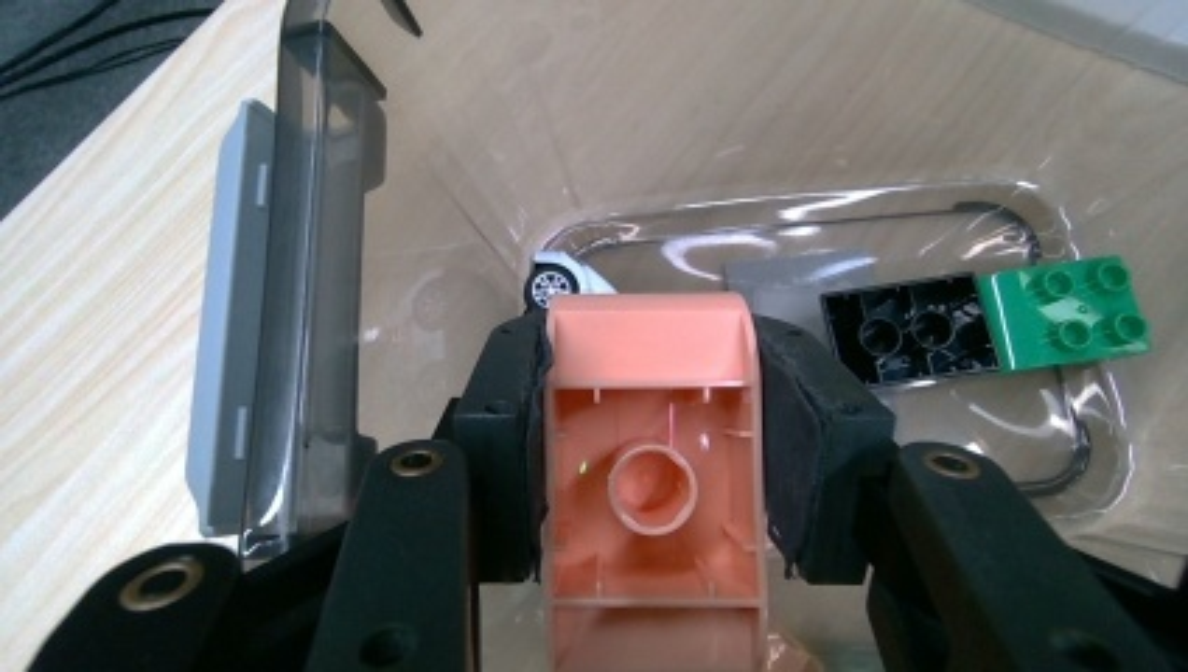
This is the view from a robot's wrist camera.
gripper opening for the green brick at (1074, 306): 3.2 cm
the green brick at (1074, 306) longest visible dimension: 4.5 cm
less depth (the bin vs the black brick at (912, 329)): the bin
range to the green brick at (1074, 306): 18.8 cm
